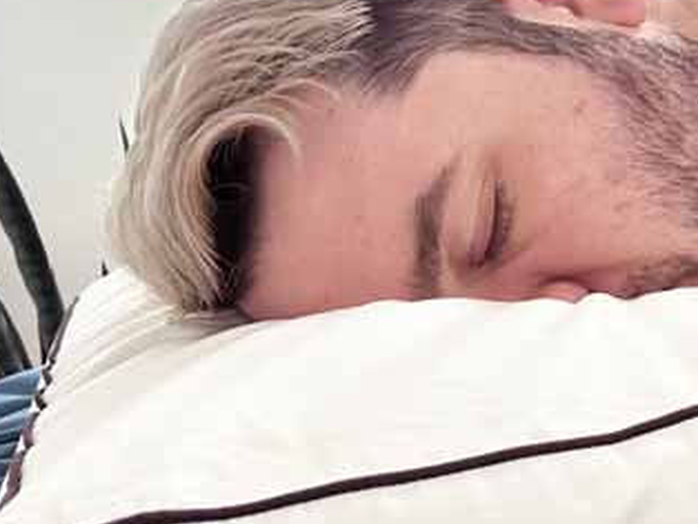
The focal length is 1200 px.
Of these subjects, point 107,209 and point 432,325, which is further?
point 107,209

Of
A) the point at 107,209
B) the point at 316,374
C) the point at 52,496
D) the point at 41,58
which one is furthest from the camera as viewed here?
the point at 41,58

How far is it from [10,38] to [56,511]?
11.3 ft

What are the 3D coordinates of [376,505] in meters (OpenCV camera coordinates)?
(0.01, 0.08, 0.42)

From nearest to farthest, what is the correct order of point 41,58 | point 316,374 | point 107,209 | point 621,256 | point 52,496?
point 52,496 < point 316,374 < point 621,256 < point 107,209 < point 41,58

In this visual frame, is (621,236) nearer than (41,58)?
Yes

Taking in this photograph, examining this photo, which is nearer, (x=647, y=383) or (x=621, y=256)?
(x=647, y=383)

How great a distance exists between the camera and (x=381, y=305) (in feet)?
2.27

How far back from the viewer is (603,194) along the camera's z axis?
861 mm

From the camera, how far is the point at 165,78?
3.36 feet

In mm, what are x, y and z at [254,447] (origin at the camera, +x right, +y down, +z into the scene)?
(-35, 70, 457)

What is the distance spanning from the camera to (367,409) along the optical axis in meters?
0.47

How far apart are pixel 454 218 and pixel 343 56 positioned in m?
0.18

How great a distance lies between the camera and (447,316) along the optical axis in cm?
62

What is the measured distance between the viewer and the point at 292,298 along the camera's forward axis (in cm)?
91

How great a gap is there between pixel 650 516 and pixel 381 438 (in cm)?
10

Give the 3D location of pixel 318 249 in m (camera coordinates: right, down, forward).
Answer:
(-0.02, -0.01, 0.89)

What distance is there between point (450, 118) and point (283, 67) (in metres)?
0.15

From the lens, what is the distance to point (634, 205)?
2.81ft

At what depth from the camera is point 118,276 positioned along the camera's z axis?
1.48 m

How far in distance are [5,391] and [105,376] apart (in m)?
0.81

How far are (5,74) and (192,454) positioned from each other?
3.39 m

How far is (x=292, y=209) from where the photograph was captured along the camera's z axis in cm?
91
